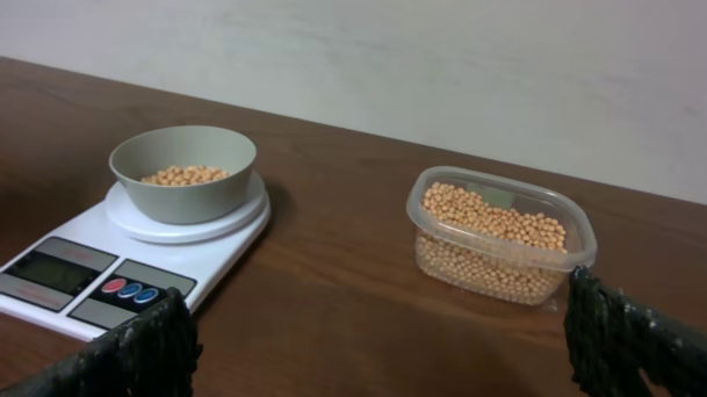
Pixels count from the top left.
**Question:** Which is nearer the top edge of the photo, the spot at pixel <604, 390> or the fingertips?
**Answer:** the fingertips

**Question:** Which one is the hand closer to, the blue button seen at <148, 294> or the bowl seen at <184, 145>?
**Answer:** the blue button

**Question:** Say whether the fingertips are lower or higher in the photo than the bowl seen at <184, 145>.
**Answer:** lower

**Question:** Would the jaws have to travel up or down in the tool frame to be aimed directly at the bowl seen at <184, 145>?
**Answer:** down

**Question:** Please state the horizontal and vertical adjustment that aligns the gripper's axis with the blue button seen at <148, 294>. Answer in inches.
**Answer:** left by 6.5 inches and down by 4.6 inches

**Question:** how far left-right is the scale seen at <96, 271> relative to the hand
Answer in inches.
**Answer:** left by 8.3 inches

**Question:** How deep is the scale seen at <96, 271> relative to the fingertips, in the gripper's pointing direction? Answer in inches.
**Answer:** 6.4 inches

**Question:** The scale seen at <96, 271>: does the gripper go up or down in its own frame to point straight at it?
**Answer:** down

